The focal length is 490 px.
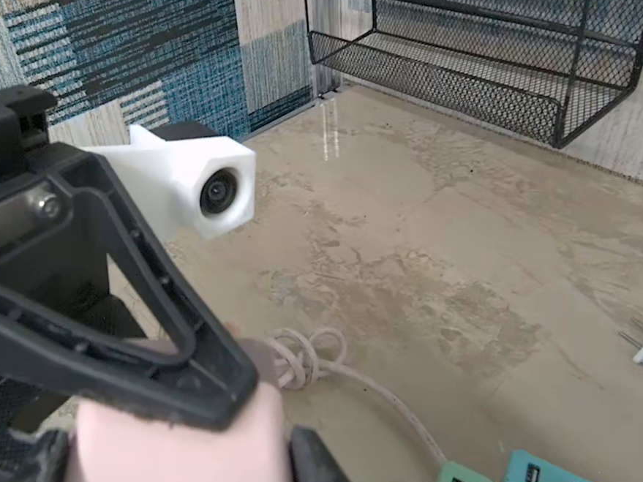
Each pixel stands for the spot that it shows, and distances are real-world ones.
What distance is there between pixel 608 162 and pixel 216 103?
18.98 inches

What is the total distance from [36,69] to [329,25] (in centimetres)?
46.3

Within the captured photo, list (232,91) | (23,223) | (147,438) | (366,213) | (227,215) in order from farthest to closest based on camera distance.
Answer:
(232,91) → (366,213) → (227,215) → (23,223) → (147,438)

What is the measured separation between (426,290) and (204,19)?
1.476 feet

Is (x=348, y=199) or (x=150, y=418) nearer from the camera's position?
(x=150, y=418)

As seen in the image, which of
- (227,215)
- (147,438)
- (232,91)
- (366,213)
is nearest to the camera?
(147,438)

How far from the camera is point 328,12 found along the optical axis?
783 mm

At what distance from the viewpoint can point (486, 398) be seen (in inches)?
16.64

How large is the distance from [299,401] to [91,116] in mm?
439

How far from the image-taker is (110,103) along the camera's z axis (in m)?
0.617

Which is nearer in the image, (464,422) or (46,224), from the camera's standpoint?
(46,224)

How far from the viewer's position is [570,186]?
0.605 meters

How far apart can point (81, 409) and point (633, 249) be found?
540 mm

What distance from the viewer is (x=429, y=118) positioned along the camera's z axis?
72.7cm

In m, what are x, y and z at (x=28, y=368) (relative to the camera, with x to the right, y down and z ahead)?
(-0.057, 0.024, 0.087)

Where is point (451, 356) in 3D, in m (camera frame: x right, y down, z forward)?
(0.093, 0.082, 0.447)

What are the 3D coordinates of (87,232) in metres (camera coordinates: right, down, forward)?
(-0.064, -0.002, 0.124)

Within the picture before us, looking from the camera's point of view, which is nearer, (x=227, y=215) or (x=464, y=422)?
(x=227, y=215)

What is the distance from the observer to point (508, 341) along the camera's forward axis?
18.08 inches

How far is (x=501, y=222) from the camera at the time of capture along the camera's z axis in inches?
22.25

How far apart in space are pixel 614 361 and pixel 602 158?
268 millimetres

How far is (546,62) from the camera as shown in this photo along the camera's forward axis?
616mm

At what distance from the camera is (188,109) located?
71.1 cm
